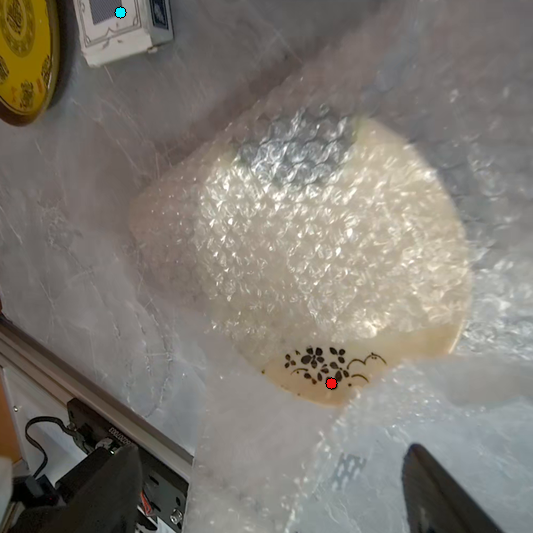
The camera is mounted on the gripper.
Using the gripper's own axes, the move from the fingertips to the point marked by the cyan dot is 9.1 centimetres to the left, 11.7 centimetres up and 18.4 centimetres forward.
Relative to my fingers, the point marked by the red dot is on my right.
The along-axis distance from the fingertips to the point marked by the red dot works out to 9.2 centimetres.
